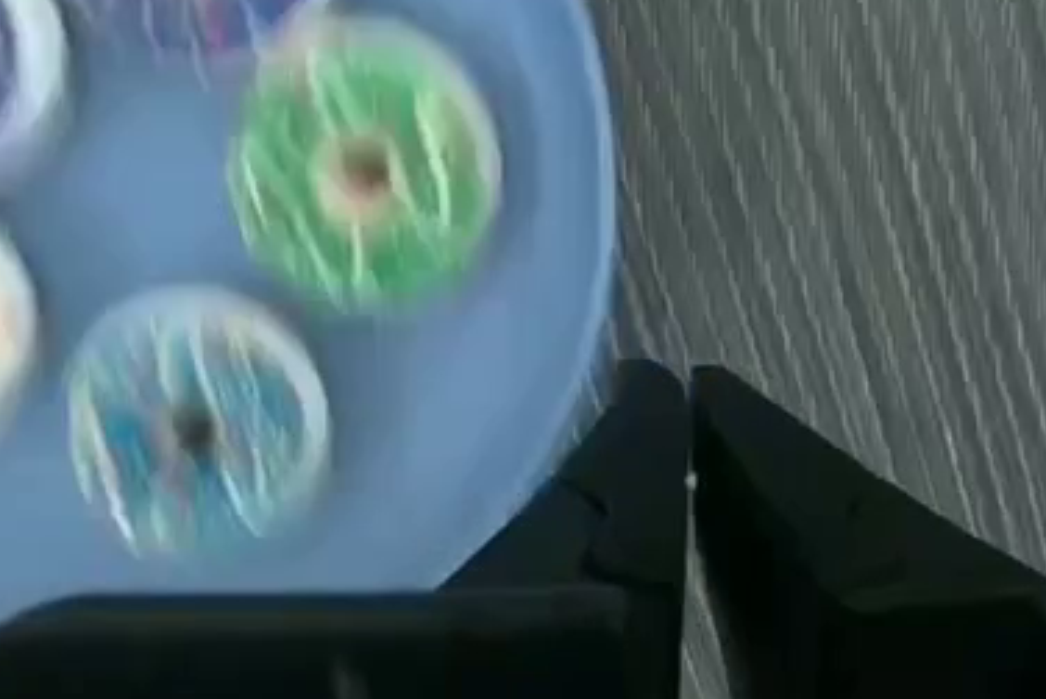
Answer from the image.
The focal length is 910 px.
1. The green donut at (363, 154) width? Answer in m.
0.050 meters
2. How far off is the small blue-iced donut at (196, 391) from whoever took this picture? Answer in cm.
17.7 centimeters
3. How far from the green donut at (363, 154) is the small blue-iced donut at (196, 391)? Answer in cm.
5.8 centimeters
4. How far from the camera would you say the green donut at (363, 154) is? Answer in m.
0.166 meters
